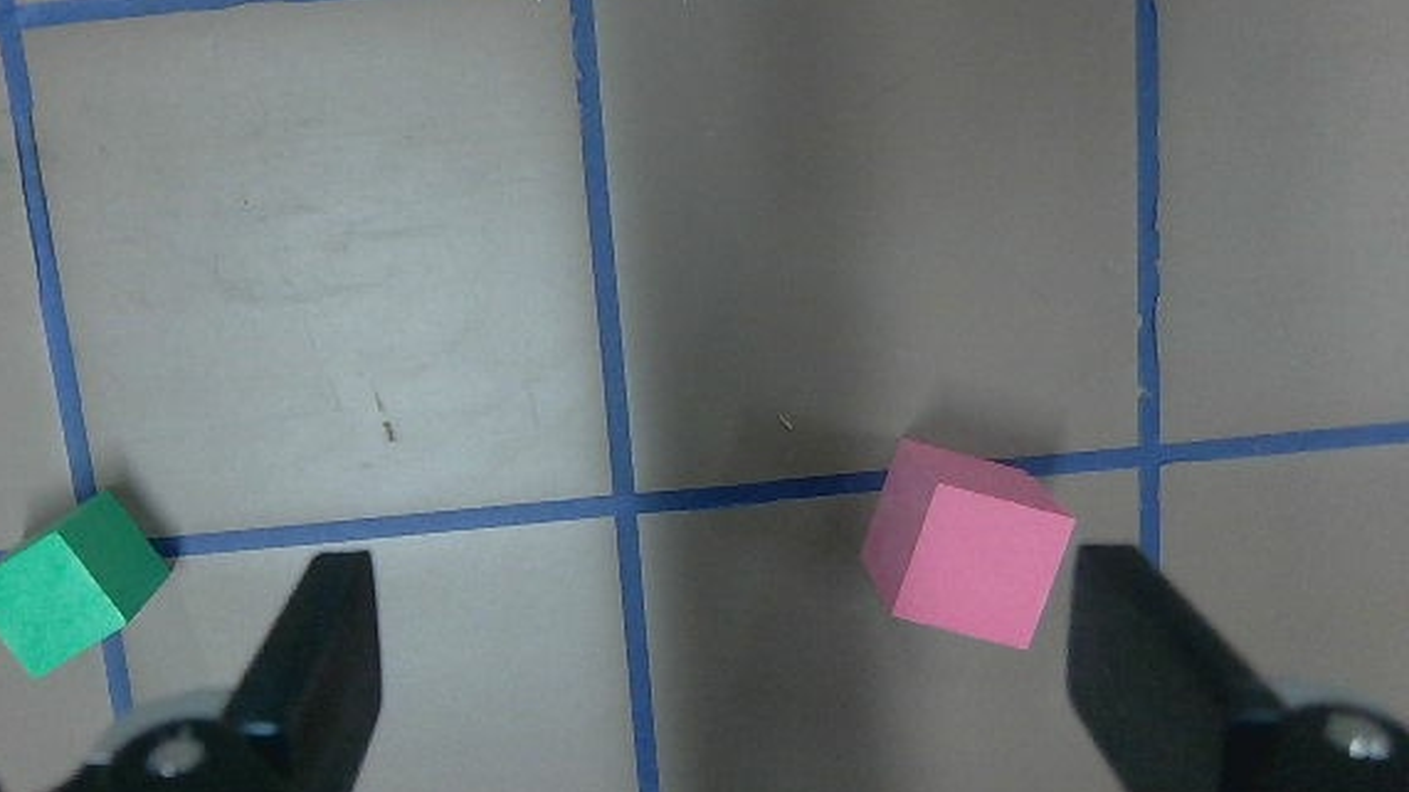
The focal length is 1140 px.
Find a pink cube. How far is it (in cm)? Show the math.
Location: (968, 539)
Edges: (874, 519), (1057, 571)
Size in the image = sqrt((1057 - 874)^2 + (571 - 519)^2) = 190 px
Real size: about 7.8 cm
Depth = focal length * real size / size in the image = 1140 * 7.8 / 190 = 46.8 cm
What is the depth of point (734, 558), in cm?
52.4
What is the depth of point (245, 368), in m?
0.51
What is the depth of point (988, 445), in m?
0.52
